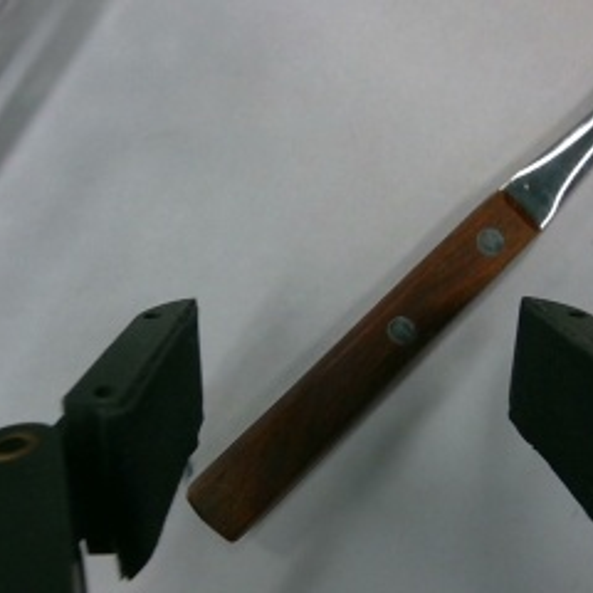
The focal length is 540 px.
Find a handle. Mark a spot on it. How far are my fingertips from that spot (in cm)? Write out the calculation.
Where the fingertips would meet: at (361, 332), depth ≈ 11.4 cm
Handle: at (263, 463), depth ≈ 12.0 cm
Ahead = object depth − fingertip depth = 12.0 − 11.4 = 0.6 cm
Right of the fingertips ≈ -2.1 cm
Down from the fingertips ≈ 3.0 cm
Straight-line distance = √(ahead² + right² + down²) = √(0.6² + (-2.1)² + 3.0²) = 3.7 cm
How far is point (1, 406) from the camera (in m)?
0.131
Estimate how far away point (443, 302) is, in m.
0.117
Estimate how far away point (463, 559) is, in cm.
12.3
